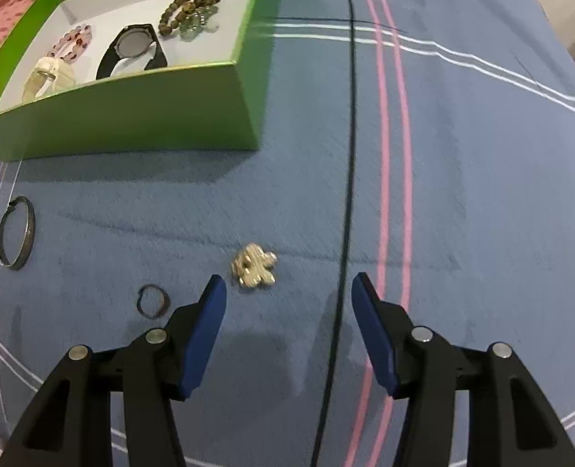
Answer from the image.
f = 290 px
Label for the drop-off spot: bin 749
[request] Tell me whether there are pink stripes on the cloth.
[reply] Yes, there are.
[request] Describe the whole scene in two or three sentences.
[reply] A blue cloth with white, black and pink stripes fills most of the view. At the top left is a green-sided box with a pale interior holding bands and beaded items, and a small shiny piece, a little dark ring and a larger dark band lie on the cloth. Black gripper parts reach in from the bottom edge.
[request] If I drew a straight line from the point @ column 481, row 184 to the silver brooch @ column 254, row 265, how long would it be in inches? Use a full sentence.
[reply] The direct distance between the point @ column 481, row 184 and the silver brooch @ column 254, row 265 works out to 5.9in.
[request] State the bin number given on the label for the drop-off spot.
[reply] The drop-off spot is bin 749.
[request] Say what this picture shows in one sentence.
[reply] A small shiny metallic piece lies on a blue striped cloth between dark gripper fingers, with a green-sided box of jewelry-like items at the top left.
